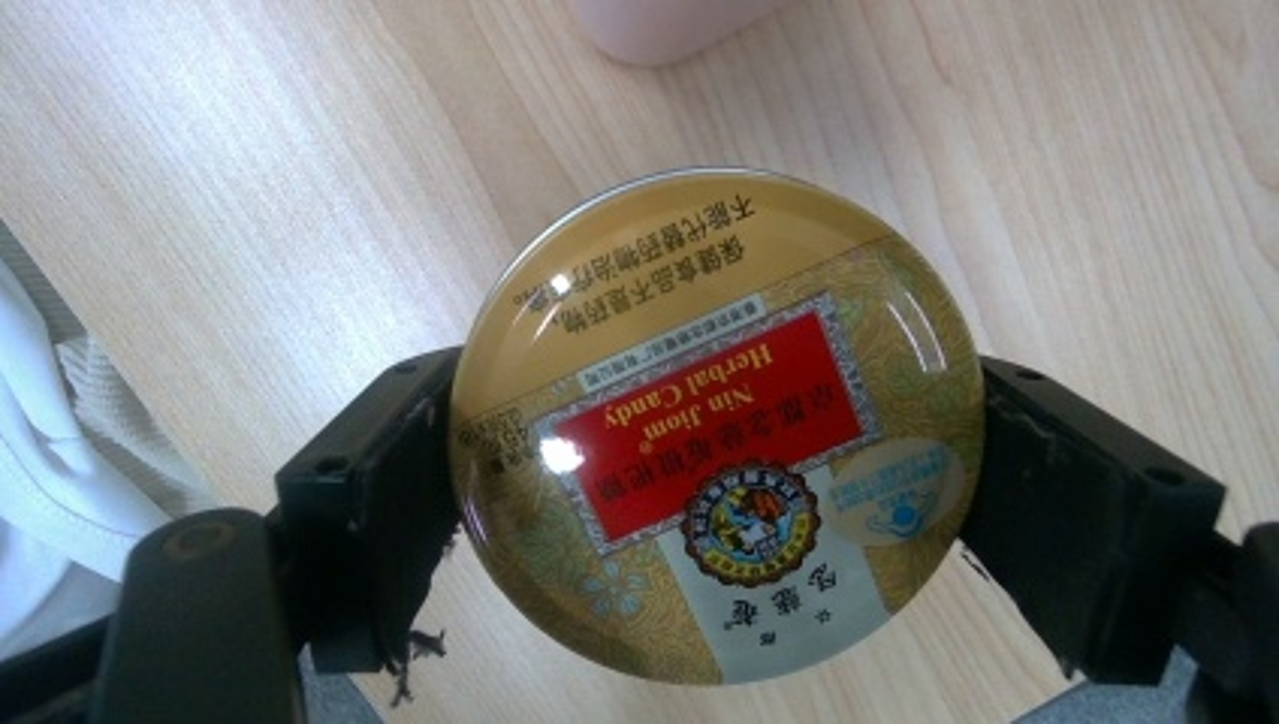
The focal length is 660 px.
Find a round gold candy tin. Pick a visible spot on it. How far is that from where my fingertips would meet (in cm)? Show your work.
Where the fingertips would meet: at (689, 411), depth ≈ 11.2 cm
Round gold candy tin: at (716, 444), depth ≈ 8.1 cm
Ahead = object depth − fingertip depth = 8.1 − 11.2 = -3.1 cm
Right of the fingertips ≈ 0.1 cm
Down from the fingertips ≈ 0.2 cm
Distance = √(ahead² + right² + down²) = √((-3.1)² + 0.1² + 0.2²) = 3.1 cm
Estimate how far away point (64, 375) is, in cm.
22.5
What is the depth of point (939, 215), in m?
0.208
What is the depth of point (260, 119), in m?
0.177
